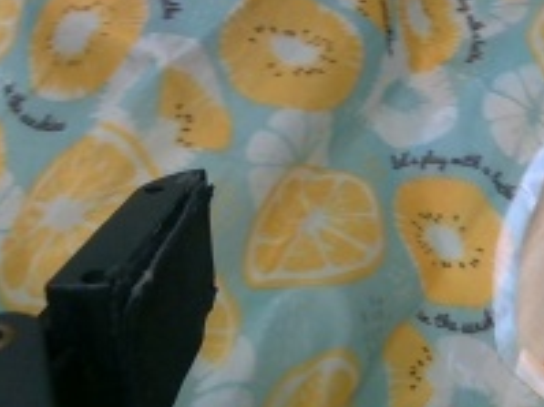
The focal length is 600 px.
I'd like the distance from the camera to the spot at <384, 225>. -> Approximately 0.196 m.
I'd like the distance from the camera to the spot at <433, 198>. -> Approximately 0.212 m.
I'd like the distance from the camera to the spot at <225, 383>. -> Approximately 0.162 m.
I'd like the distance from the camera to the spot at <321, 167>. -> Approximately 0.194 m.
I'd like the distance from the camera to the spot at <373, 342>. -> Approximately 0.179 m.
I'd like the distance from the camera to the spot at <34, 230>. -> Approximately 0.189 m.
